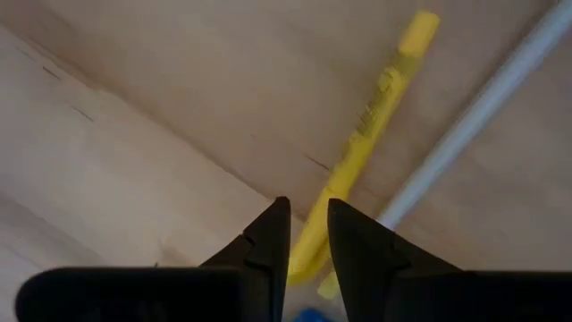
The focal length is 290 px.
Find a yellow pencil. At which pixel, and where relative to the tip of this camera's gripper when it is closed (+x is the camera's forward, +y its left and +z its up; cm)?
(366, 134), offset (0.9, -2.2, 3.1)

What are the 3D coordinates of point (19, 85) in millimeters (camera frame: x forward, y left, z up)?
(151, 142, 41)

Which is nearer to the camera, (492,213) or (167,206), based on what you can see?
(492,213)

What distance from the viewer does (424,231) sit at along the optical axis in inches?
5.34

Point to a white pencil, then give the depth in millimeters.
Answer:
(483, 106), 107 millimeters

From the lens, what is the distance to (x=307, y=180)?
0.14 m

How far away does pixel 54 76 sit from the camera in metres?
0.14

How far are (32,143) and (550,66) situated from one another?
0.25 metres

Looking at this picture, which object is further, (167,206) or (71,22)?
(167,206)

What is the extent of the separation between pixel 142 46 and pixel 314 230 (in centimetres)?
11.5

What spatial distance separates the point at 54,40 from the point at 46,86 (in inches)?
1.01

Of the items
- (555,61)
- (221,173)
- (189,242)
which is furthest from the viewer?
(189,242)

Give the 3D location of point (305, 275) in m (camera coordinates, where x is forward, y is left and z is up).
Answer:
(0.147, -0.009, -0.057)

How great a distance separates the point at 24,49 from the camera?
142mm

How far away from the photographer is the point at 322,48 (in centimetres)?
11.4

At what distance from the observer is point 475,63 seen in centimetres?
10.5

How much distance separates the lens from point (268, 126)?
132 millimetres

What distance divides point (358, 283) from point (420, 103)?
0.08m

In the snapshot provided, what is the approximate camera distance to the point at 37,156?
16.8cm
